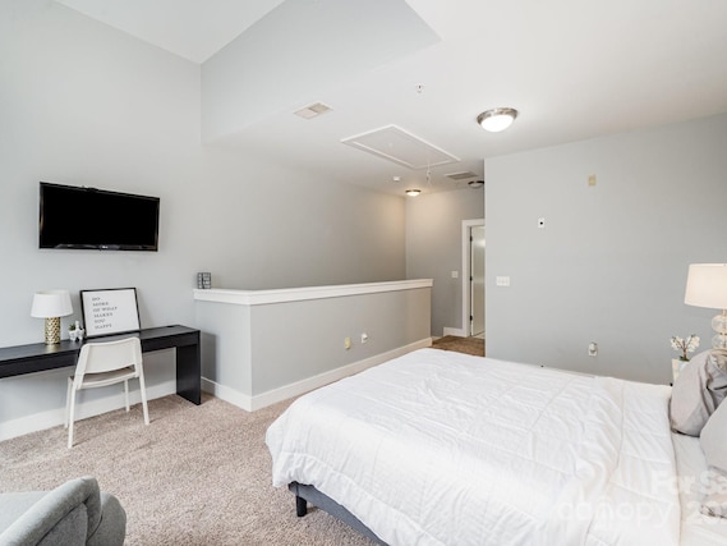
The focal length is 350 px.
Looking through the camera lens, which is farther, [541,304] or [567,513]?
[541,304]

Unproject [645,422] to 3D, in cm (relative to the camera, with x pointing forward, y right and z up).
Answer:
(147, 122, -64)

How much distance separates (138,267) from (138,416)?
52.8 inches

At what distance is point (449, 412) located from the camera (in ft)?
5.28

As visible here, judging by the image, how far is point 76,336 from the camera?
9.64ft

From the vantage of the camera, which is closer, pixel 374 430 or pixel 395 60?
pixel 374 430

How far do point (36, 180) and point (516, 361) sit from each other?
189 inches

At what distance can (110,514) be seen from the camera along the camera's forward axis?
1.16 m

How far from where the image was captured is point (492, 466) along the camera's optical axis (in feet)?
3.89

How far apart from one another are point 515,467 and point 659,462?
51cm

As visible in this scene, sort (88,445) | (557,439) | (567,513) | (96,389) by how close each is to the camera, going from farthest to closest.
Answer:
(96,389), (88,445), (557,439), (567,513)

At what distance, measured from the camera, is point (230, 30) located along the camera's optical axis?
3288mm

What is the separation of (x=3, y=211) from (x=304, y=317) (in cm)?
246

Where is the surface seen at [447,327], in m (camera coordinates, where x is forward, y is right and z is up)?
(6.14, 1.51, -0.97)

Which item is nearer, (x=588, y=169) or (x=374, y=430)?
(x=374, y=430)

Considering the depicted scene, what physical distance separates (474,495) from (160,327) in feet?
10.8

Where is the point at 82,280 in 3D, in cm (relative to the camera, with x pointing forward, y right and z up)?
(309, -241, -6)

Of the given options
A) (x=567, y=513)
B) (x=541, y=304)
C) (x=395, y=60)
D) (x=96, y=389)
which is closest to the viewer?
(x=567, y=513)

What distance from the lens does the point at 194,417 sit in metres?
3.05

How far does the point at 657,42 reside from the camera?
1969 mm

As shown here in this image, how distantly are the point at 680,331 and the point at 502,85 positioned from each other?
8.96ft

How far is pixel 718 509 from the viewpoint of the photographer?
0.94m

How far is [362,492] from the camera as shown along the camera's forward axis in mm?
1406
